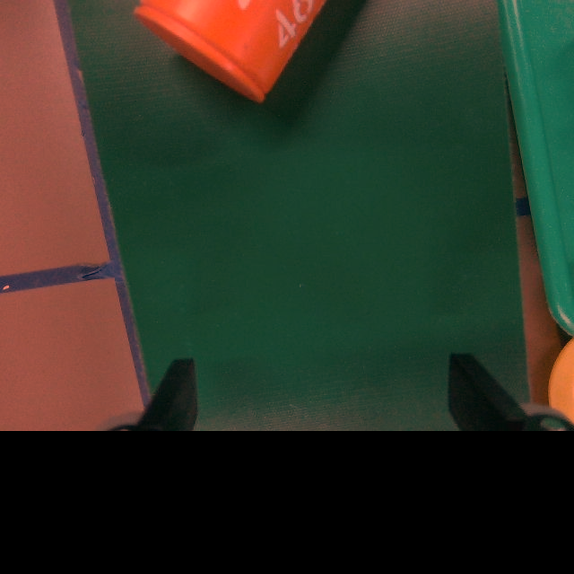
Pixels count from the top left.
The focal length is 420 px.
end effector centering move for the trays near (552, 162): 12.1 centimeters right, then 7.9 centimeters up.
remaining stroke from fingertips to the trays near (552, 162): 5.9 centimeters.
